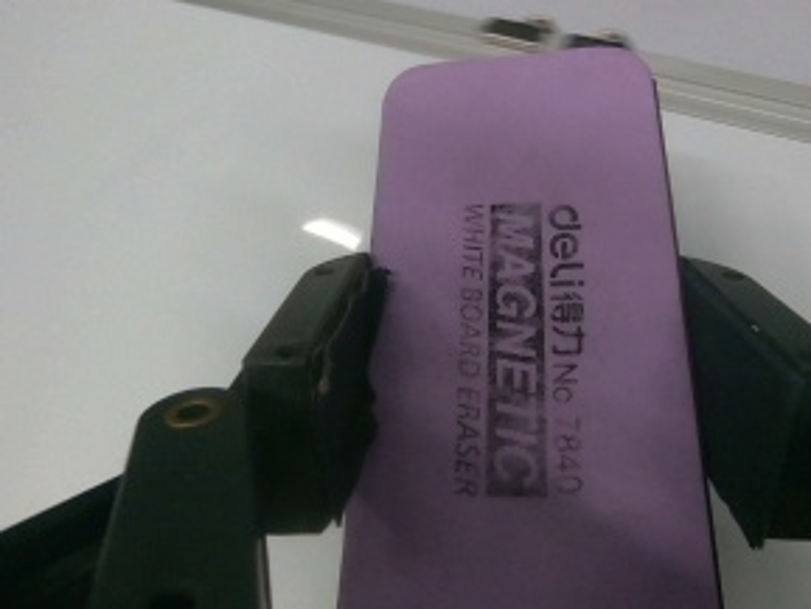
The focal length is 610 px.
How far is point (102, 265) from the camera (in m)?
0.173
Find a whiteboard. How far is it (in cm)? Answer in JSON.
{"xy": [116, 144], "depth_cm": 19.3}
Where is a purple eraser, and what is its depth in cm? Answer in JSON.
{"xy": [528, 506], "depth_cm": 7.7}
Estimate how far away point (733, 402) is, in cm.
7.5
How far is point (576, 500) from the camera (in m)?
0.077
